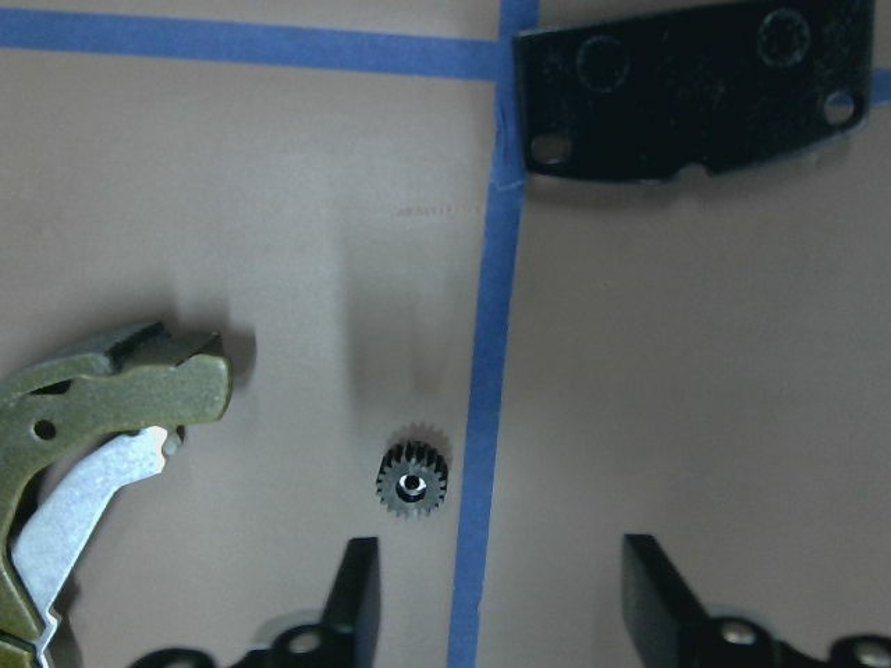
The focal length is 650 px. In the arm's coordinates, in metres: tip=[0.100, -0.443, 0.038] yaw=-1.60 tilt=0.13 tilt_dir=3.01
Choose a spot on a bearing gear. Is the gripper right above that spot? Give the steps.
Bearing gear: pixel (412, 476)
Spot straight below the gripper: (490, 478)
Gap right in the picture ≈ -0.024 m
Gap up in the picture ≈ 0.004 m
Picture right, in the arm's axes = (cos(yaw), sin(yaw)) = (cos(-1.60), sin(-1.60)) = (-0.029, -1.000)
Picture up, in the arm's axes = (-sin(yaw), cos(yaw)) = (1.000, -0.029)
Move = gap right × picture right + gap up × picture up = -0.024 × (-0.029, -1.000) + 0.004 × (1.000, -0.029) = (0.005, 0.024) m
New position = tip + move = (0.100, -0.443) + (0.005, 0.024) = (0.105, -0.419) m
Distance to move = √(0.005² + 0.024²) = 0.025 m
Lined up (within 0.02 m)? 0.025 ≥ 0.02, so no
